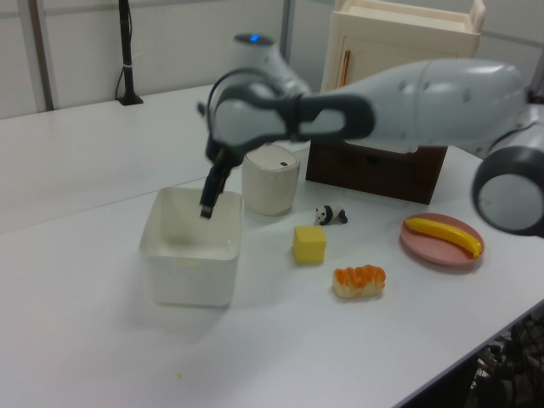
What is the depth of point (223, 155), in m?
0.935
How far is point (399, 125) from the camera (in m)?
0.666
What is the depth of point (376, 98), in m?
0.663
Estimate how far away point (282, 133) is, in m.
0.727
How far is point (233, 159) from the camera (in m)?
0.942
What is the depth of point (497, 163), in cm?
57.1
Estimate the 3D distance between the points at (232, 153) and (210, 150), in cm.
4.3
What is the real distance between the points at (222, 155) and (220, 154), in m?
0.003
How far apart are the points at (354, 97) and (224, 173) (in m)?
0.378
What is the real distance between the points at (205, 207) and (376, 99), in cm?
43.7
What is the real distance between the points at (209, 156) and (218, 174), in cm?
3.7
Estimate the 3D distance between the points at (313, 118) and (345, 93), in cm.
5.4
